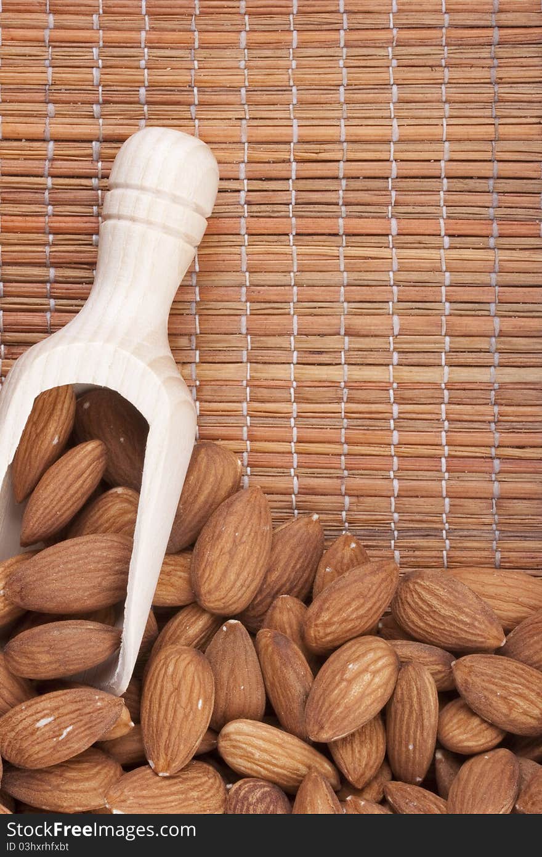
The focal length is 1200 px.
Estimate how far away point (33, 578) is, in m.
0.21
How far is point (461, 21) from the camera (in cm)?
24.5
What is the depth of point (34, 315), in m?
0.25
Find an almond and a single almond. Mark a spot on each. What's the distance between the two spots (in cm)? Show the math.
Almond: pixel (181, 703), depth ≈ 21.0 cm
Single almond: pixel (232, 553), depth ≈ 22.3 cm
Difference in the image plane ≈ 2.6 cm
Depth difference = 22.3 - 21.0 = 1.3 cm
Straight-line distance = √(difference in the image plane² + depth difference²) = √(2.6² + 1.3²) = 2.9 cm
